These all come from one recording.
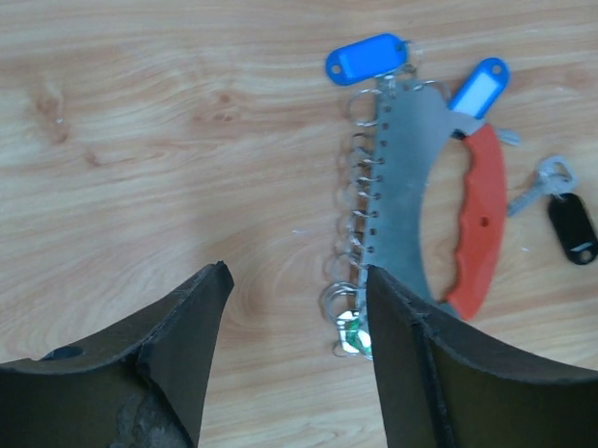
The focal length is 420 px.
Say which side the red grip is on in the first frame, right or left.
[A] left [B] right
B
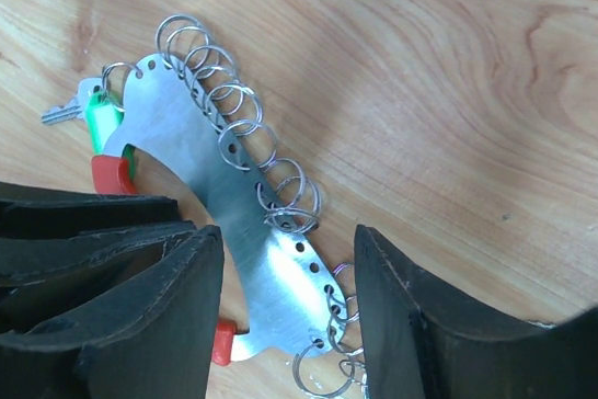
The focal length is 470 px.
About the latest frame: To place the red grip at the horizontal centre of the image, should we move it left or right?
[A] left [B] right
B
